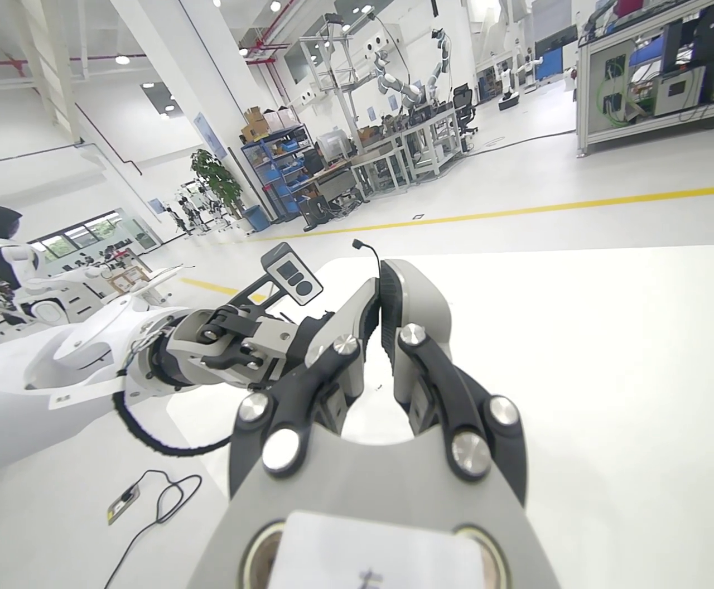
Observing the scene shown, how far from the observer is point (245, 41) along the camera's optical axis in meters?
5.446

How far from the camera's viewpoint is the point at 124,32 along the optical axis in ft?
14.734

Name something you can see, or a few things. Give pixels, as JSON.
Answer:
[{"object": "zip tie", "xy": [375, 258]}]

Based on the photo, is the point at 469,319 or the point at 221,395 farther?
the point at 221,395

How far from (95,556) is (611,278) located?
2171 mm

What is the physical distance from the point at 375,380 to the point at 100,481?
2178mm

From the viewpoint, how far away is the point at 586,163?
242.9 cm

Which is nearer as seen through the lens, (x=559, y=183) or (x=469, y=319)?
(x=469, y=319)

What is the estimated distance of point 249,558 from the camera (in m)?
0.043

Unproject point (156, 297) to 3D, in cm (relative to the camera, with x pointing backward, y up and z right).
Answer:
(-216.1, -18.6, -192.9)

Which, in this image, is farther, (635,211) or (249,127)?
(249,127)

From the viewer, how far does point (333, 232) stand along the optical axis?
11.358 feet

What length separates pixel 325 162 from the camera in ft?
13.323

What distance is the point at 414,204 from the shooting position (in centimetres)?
321.5

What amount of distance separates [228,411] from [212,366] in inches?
14.91

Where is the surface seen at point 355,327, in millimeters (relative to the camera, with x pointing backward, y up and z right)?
(-98, -20, -9)

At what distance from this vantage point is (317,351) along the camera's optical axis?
0.087m

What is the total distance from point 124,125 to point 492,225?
761.8 centimetres
